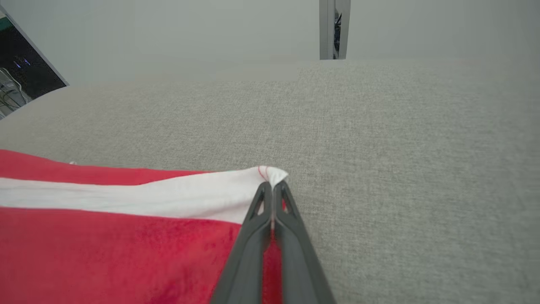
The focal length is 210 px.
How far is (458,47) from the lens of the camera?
0.443 meters

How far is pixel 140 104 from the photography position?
0.838ft

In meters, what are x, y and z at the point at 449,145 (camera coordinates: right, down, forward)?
(0.119, -0.015, 0.136)

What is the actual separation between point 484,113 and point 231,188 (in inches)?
7.66

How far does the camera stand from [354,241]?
105 millimetres

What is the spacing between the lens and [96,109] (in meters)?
0.275

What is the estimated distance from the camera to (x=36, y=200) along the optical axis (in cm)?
13.9

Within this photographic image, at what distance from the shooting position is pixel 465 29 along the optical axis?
416mm

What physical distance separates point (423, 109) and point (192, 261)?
194mm

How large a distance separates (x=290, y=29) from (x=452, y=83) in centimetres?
42.6

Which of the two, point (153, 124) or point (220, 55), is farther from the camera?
point (220, 55)

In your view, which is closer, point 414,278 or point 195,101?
point 414,278

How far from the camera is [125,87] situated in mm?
321

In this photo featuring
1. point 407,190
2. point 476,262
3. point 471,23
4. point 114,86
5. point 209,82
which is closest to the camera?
point 476,262

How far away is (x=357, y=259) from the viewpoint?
0.327 feet

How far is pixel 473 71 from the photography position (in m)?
0.196

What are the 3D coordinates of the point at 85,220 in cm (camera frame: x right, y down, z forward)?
(-11.4, 3.3, 12.5)

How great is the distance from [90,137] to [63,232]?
0.141 metres

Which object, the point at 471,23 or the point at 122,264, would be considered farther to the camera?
the point at 471,23

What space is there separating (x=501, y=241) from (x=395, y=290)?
5.9 cm

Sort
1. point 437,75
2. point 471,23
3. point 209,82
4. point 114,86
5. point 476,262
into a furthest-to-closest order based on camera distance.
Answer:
point 471,23 > point 114,86 > point 209,82 > point 437,75 > point 476,262

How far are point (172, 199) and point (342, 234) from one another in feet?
0.328

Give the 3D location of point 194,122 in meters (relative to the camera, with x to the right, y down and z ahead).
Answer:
(-0.073, -0.043, 0.203)
